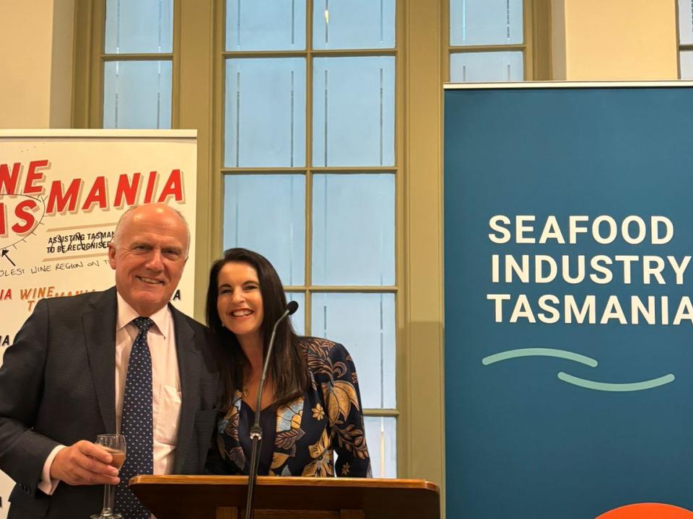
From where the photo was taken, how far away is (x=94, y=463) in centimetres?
215

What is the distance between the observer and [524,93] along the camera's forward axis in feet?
10.6

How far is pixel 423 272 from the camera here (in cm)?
404

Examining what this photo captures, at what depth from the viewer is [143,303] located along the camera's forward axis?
2.66m

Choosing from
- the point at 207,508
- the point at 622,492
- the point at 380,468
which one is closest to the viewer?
the point at 207,508

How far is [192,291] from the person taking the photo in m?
3.44

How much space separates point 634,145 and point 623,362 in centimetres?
72

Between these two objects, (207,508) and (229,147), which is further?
(229,147)

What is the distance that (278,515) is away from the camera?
203 cm

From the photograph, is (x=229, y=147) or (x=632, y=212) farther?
(x=229, y=147)

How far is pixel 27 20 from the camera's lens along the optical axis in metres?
3.95

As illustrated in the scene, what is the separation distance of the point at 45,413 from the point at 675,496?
1939 mm

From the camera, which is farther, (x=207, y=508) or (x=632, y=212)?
(x=632, y=212)

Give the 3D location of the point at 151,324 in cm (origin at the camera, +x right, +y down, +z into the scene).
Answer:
(-56, 19, 269)

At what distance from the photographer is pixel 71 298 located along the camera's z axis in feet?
8.79

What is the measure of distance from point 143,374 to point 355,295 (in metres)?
1.65

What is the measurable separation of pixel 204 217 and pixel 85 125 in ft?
2.29

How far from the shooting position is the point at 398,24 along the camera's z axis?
4231 millimetres

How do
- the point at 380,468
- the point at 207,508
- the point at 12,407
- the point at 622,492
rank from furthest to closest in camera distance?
1. the point at 380,468
2. the point at 622,492
3. the point at 12,407
4. the point at 207,508

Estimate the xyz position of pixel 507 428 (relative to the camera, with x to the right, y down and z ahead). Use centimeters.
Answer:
(52, 55, 308)

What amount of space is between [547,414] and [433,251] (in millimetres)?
1145

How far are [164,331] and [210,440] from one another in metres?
0.35

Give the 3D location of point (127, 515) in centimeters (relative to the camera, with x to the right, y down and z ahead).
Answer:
(-58, 68, 248)
